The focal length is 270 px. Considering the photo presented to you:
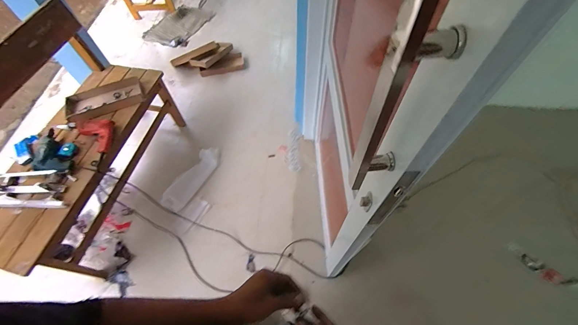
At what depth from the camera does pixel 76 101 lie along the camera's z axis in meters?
1.370

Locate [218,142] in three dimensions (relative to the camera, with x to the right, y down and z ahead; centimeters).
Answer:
(-46.9, -13.5, 180.6)

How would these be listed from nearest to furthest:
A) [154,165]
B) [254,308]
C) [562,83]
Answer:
[254,308], [154,165], [562,83]

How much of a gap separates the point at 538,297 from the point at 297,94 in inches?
61.31

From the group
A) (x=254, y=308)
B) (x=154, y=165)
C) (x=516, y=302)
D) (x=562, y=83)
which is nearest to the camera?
(x=254, y=308)

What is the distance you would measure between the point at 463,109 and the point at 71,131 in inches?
62.07

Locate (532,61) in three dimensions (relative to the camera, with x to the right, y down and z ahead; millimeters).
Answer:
(1794, -747, 1989)

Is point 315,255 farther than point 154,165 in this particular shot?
No

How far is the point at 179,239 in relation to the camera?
57.67 inches

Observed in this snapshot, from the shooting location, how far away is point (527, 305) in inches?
49.82

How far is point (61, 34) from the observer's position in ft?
3.974

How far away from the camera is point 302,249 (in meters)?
1.382

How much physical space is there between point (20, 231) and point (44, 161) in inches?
12.29

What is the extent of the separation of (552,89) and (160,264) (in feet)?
9.135

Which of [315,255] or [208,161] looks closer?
[315,255]

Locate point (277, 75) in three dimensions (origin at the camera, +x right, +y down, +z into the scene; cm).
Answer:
(-9.0, -65.7, 204.2)

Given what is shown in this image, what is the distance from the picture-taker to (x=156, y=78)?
146.5cm

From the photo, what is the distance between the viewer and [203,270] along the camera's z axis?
1.394 m

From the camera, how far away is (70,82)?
2.117m

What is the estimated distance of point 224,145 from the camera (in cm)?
179.2

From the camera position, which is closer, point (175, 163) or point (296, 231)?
point (296, 231)

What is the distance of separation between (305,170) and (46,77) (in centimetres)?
225.3

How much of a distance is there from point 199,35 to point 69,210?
175.0 centimetres
